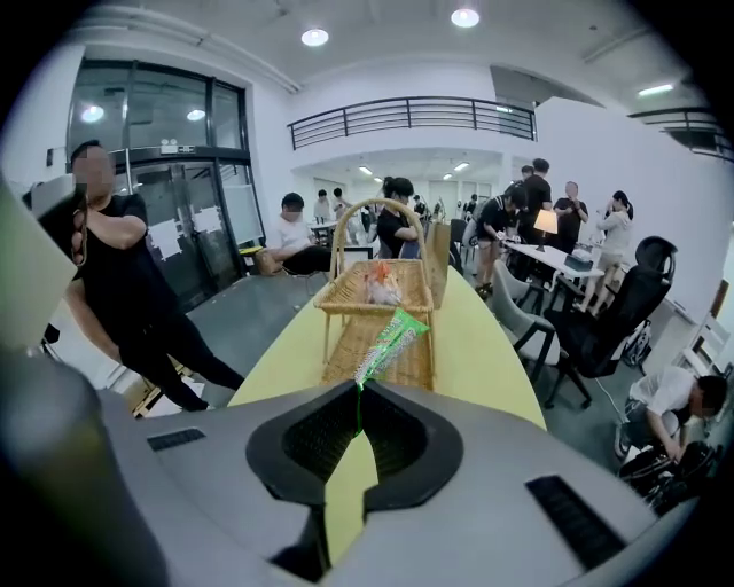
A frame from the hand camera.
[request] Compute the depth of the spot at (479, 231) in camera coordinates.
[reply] 67.2 in.
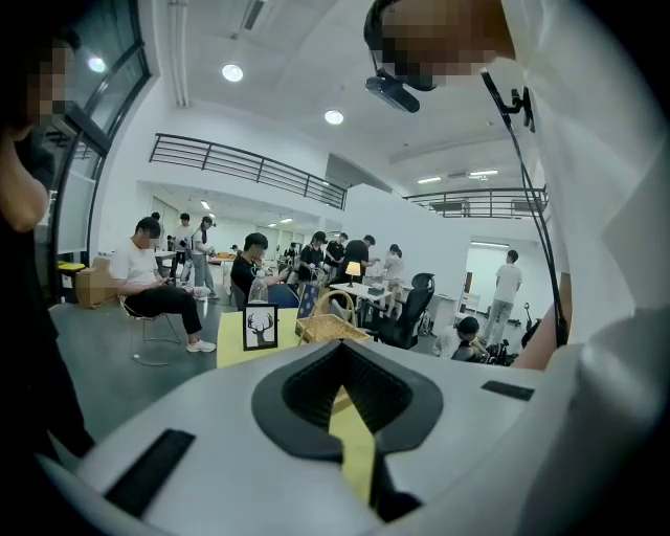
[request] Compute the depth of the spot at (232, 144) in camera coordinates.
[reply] 119.1 in.
